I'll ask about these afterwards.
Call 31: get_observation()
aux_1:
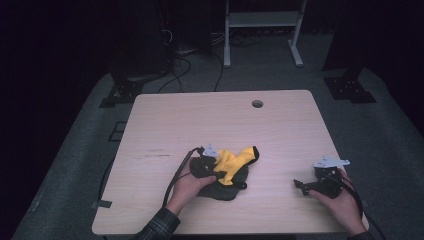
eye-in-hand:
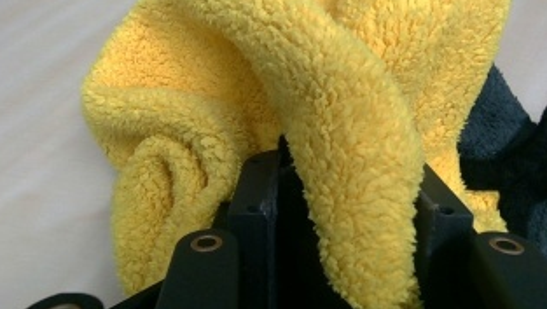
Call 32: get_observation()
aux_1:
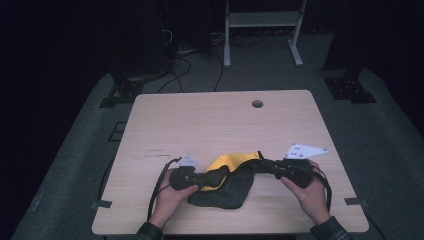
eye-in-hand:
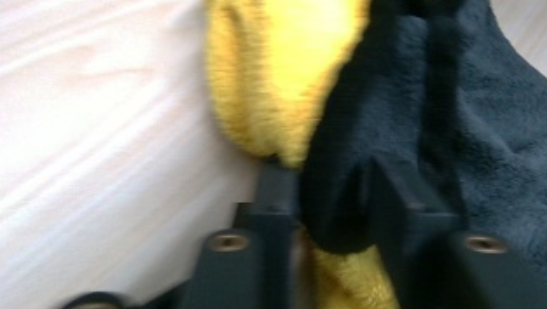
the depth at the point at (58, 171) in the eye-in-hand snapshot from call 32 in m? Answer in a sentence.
From where the picture was taken, the point at (58, 171) in the eye-in-hand snapshot from call 32 is about 0.120 m away.
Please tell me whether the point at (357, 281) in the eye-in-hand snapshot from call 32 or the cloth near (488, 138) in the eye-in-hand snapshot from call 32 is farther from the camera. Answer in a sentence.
Measured from the camera, the farther of the point at (357, 281) in the eye-in-hand snapshot from call 32 and the cloth near (488, 138) in the eye-in-hand snapshot from call 32 is the cloth near (488, 138) in the eye-in-hand snapshot from call 32.
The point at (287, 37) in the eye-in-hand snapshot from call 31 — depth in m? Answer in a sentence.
The point at (287, 37) in the eye-in-hand snapshot from call 31 has a depth from the camera of 0.078 m.
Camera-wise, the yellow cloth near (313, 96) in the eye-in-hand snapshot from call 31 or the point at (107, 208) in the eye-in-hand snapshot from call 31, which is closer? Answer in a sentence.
From the camera's viewpoint, the closer of the yellow cloth near (313, 96) in the eye-in-hand snapshot from call 31 and the point at (107, 208) in the eye-in-hand snapshot from call 31 is the yellow cloth near (313, 96) in the eye-in-hand snapshot from call 31.
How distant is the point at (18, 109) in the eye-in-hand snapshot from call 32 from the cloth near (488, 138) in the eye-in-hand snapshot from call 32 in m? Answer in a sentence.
The vector from the cloth near (488, 138) in the eye-in-hand snapshot from call 32 to the point at (18, 109) in the eye-in-hand snapshot from call 32 has a length of 0.151 m.
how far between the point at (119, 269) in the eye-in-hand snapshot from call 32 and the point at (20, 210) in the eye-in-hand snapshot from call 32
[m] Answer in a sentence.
In the real scene, the point at (119, 269) in the eye-in-hand snapshot from call 32 and the point at (20, 210) in the eye-in-hand snapshot from call 32 are separated by 0.033 m, point to point.
